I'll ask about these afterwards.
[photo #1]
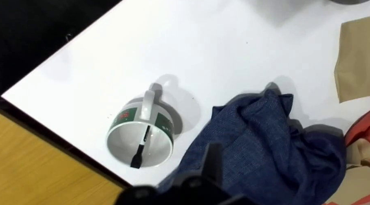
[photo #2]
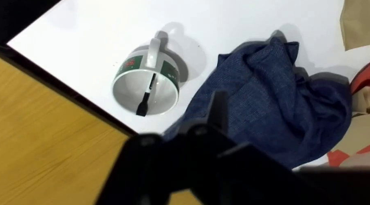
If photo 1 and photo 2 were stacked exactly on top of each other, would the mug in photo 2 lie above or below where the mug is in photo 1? above
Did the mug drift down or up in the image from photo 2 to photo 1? down
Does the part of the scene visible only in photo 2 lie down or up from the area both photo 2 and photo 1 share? down
